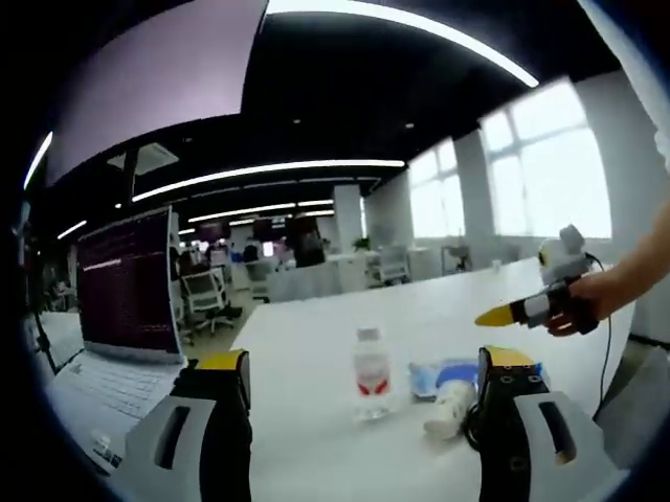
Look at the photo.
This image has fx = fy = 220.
Measured from the camera, the farther of the point at (354, 258) and the point at (497, 136) is the point at (354, 258).
The estimated depth of the point at (360, 203) from the camera is 5.73 m.
In the comparison between the point at (316, 178) and the point at (191, 281), the closer to the camera is the point at (191, 281).
Of the point at (286, 184) and the point at (168, 246), the lower depth value goes to the point at (168, 246).
The direct distance between the point at (191, 281) and the point at (168, 246) works out to 2.66 m.
